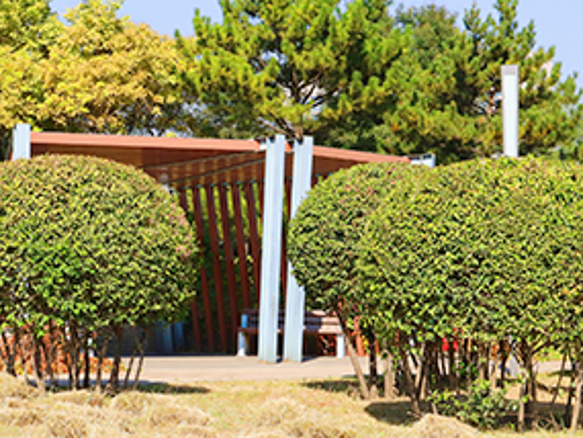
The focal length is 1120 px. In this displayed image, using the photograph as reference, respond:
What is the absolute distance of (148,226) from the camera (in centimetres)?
898

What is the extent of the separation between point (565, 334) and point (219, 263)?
10.5 metres

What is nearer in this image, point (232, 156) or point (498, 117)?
point (232, 156)

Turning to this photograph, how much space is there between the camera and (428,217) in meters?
7.98

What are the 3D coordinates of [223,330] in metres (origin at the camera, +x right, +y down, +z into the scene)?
(-1.06, 1.74, 17.67)

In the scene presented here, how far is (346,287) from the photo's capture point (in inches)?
402

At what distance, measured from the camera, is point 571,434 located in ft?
28.2

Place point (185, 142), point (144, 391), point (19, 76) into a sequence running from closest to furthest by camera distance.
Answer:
point (144, 391) → point (185, 142) → point (19, 76)

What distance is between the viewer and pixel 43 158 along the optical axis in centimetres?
931

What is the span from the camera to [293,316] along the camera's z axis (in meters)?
14.5

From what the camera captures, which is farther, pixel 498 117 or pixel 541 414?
pixel 498 117

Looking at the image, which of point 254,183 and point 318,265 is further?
point 254,183

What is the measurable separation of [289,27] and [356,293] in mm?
21878

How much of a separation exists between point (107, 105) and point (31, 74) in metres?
2.50

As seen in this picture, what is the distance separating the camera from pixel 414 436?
779cm

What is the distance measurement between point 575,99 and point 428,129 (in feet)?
13.8

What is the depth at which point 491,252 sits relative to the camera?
776cm

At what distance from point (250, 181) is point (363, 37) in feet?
47.6

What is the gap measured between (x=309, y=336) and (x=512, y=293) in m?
9.62

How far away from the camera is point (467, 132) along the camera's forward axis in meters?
28.3

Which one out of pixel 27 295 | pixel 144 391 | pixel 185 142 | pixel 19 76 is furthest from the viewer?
pixel 19 76

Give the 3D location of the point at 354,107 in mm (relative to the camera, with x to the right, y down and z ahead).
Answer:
(1680, -2964, 29767)

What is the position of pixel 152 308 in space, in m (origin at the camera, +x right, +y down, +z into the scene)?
(-1.12, 0.72, 9.03)
